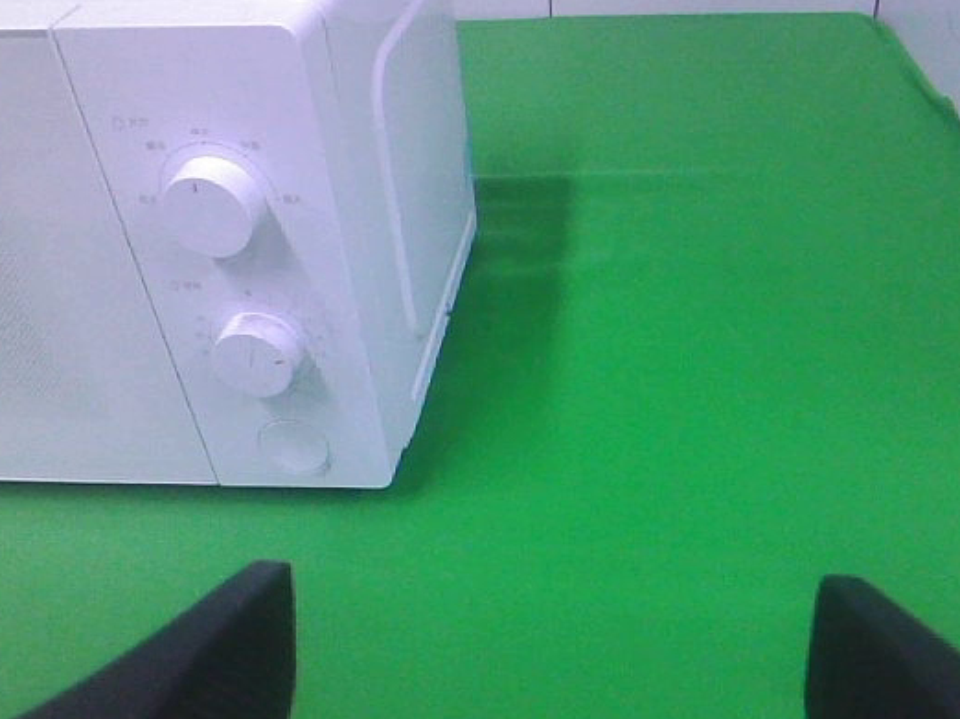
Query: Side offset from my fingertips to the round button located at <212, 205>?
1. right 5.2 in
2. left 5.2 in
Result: 2
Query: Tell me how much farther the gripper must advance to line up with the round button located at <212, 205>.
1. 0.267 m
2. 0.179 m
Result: 1
